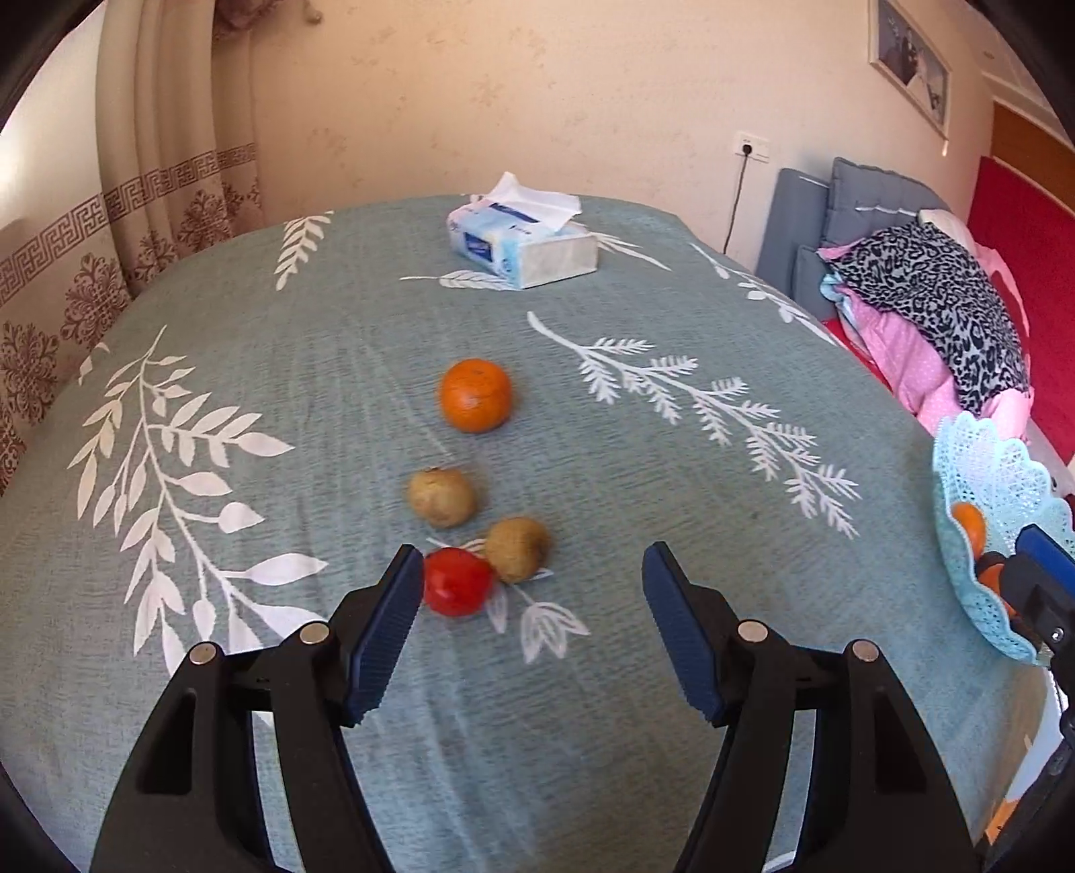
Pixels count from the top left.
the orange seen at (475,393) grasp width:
3.9cm
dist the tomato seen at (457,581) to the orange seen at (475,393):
9.6cm
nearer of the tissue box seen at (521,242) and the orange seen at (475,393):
the orange
